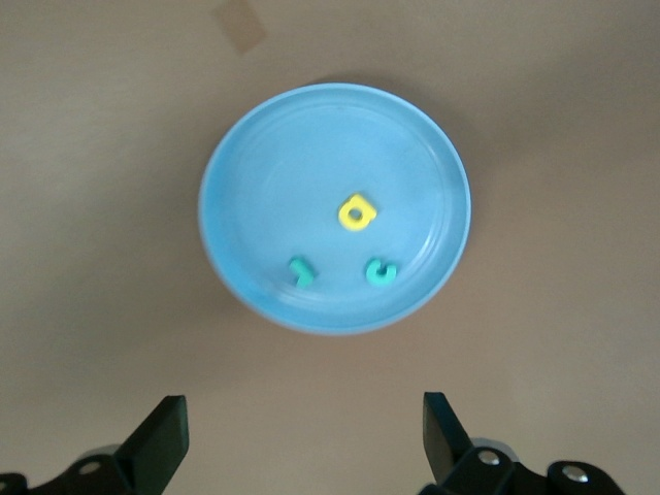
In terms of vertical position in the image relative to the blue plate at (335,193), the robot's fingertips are further down.
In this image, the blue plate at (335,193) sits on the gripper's right.
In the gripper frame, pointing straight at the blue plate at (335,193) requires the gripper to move up.
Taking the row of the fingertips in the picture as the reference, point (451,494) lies below it.
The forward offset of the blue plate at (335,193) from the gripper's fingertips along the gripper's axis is 5.8 in.
